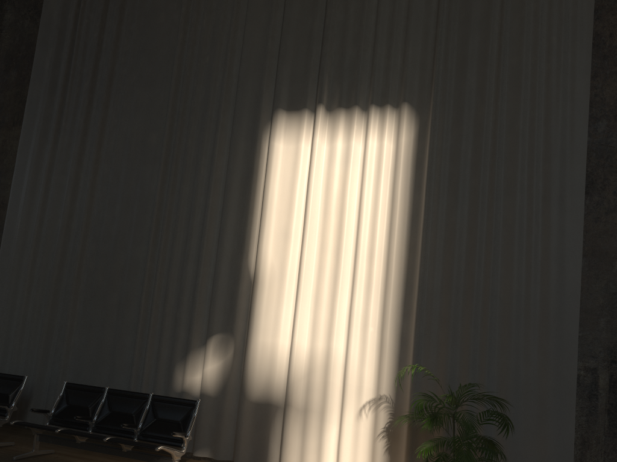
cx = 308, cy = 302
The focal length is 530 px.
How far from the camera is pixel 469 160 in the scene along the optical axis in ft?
19.2

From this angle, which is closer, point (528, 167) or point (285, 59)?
point (528, 167)

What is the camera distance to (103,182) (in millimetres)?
7387

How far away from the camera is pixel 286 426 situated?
6.02m

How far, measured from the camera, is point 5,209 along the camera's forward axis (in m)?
8.12

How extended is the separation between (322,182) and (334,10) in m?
2.18

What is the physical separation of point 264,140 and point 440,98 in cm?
219

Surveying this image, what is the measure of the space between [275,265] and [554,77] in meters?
3.69

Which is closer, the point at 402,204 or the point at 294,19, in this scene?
the point at 402,204

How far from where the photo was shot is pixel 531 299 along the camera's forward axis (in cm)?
546

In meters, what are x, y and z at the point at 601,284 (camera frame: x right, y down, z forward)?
(3.00, -0.18, 5.43)

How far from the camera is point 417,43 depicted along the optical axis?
20.4 ft

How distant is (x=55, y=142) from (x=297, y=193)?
394 cm

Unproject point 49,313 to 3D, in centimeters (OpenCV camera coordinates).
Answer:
(-359, 15, 733)

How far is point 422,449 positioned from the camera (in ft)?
15.4

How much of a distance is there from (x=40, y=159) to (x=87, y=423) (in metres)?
4.26

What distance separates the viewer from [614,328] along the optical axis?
5.34 m

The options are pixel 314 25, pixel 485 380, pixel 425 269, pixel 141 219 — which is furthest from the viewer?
pixel 141 219

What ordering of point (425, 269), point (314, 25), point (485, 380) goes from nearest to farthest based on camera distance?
1. point (485, 380)
2. point (425, 269)
3. point (314, 25)

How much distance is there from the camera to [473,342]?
5560 millimetres

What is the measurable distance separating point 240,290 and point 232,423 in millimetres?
1605

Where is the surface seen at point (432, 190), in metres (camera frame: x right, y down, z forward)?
(1.39, -1.26, 5.95)
